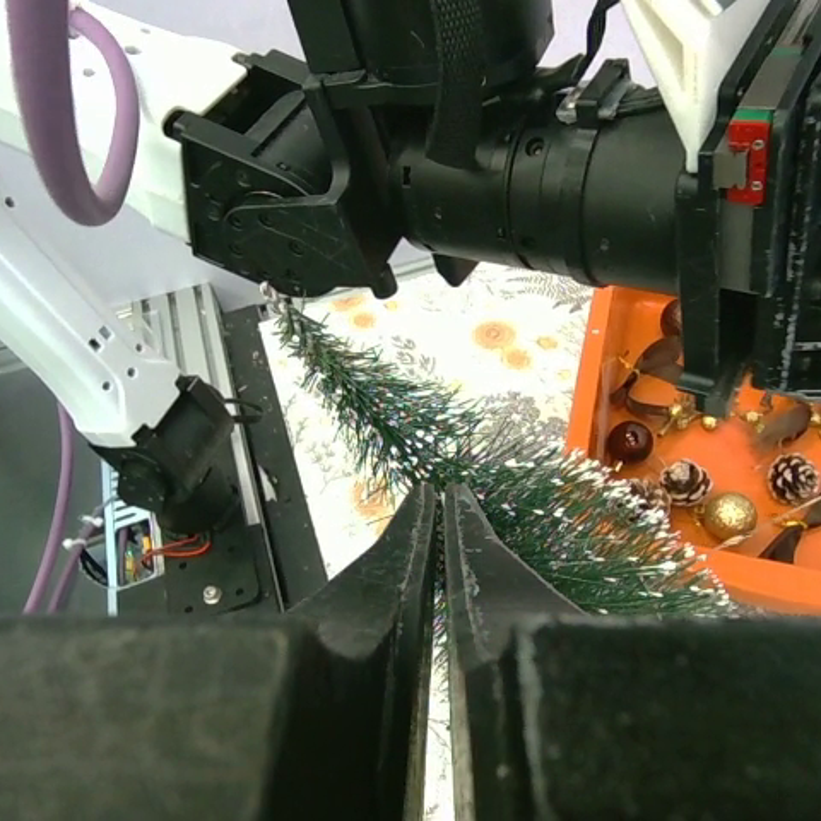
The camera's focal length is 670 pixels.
How wide does the pine cone measure? (in cm)
=> Probably around 3.5 cm.
I'd like the distance from the camera to the pine cone. (in cm)
=> Depth: 52.0 cm.
Distance from the gold ball at (x=727, y=515) to the dark red ball at (x=630, y=443)? (in cm)
=> About 9.4 cm.
Camera distance of the dark red ball at (x=630, y=443)? (in cm)
=> Estimated at 55.1 cm.
